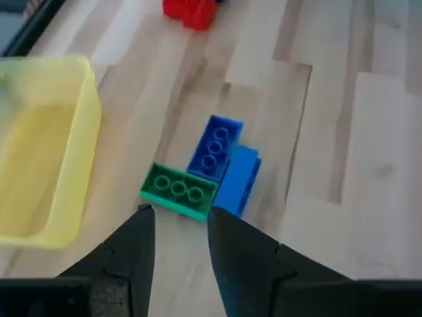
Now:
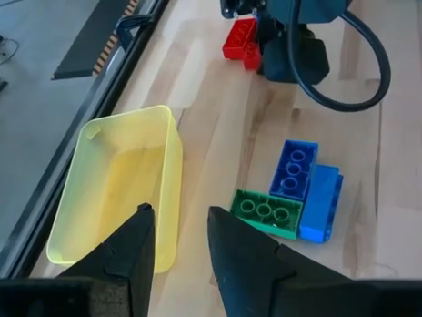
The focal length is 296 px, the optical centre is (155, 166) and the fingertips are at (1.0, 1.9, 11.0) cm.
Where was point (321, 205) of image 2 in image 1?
[236, 188]
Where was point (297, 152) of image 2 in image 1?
[221, 130]
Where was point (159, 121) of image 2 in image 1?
[75, 74]
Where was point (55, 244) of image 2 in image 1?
out of view
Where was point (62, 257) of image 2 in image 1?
out of view
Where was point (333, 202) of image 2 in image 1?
[247, 186]
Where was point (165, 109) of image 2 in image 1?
[83, 60]
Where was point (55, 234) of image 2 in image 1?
out of view
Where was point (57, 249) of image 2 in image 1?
out of view
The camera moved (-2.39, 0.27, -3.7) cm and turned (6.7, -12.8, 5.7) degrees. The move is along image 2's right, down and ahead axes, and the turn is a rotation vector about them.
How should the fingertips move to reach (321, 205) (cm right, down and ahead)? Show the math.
Same point in image 1: (236, 188)
Lens distortion: small
Without the rotation = (236, 188) rotated by (-6.7, 12.8, -5.7) degrees = (319, 214)
Disparity in y = 214 - 205 = 9 px, too small to triangulate
Depth ~ 25.2 cm
Right of the camera ~ 14.3 cm
Down from the camera ~ 3.3 cm
From the fingertips = (right, down, depth) - fingertips = (14.3, 3.3, 25.2) - (1.0, 1.9, 11.0) = (13.3, 1.4, 14.2) cm
If I closed now, would that point be between the fingertips? no
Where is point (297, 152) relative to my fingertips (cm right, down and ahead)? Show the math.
Same point in image 1: (221, 130)
Lens distortion: small
Without the rotation = (221, 130) rotated by (-6.7, 12.8, -5.7) degrees = (292, 153)
Disparity in x = 292 - 297 = -5 px, too small to triangulate
Depth ~ 29.6 cm
Right of the camera ~ 14.4 cm
Down from the camera ~ -1.4 cm
From the fingertips = (right, down, depth) - fingertips = (14.4, -1.4, 29.6) - (1.0, 1.9, 11.0) = (13.4, -3.3, 18.6) cm
If I closed now, would that point be between the fingertips? no
